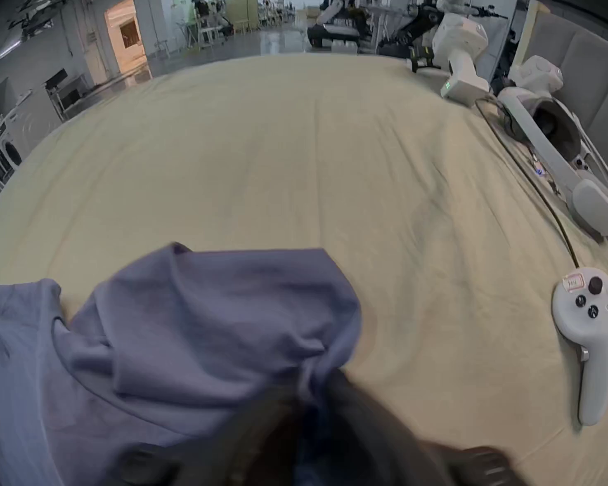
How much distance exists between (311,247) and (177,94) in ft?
1.354

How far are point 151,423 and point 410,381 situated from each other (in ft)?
0.440

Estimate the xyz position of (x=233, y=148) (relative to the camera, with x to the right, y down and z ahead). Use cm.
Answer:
(-6.6, -8.9, 20.4)

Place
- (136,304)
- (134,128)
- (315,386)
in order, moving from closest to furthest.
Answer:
(315,386)
(136,304)
(134,128)

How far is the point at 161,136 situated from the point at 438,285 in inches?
12.65

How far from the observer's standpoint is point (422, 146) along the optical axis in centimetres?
20.7

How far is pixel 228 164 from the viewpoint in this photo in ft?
0.624

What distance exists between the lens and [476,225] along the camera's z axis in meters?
0.150

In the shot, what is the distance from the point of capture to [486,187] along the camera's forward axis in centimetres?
17.6

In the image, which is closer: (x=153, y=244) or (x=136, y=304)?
(x=136, y=304)

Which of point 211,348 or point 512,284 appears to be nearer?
point 211,348

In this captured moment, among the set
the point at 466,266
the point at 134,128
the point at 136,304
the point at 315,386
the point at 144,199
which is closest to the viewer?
the point at 315,386

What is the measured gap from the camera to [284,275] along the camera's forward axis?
0.118m

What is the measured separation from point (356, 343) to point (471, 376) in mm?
72

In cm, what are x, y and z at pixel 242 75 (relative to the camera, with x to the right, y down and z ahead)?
(-11.8, -31.6, 36.3)

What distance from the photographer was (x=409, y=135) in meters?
0.219

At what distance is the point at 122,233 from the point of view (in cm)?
15.3

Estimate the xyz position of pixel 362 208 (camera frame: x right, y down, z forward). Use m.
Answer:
(0.040, -0.024, 0.158)

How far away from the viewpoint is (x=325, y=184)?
6.74 inches

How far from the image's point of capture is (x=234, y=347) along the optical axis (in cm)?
9.9

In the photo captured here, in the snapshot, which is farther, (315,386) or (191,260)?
(191,260)

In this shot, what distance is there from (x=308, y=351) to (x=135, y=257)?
0.135 m

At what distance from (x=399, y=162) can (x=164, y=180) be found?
0.683ft
